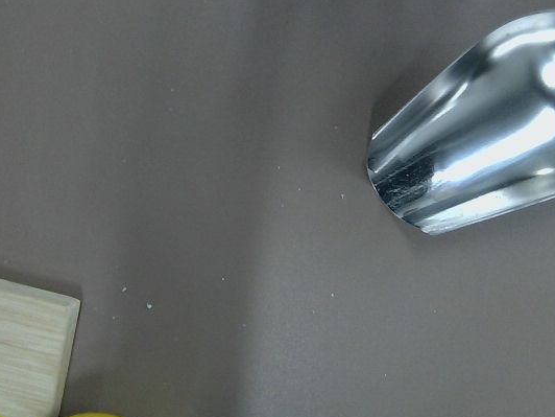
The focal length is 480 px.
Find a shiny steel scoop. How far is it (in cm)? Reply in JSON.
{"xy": [507, 132], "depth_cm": 27.5}
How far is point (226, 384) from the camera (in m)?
0.31
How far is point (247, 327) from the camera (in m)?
0.31
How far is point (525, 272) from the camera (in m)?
0.30
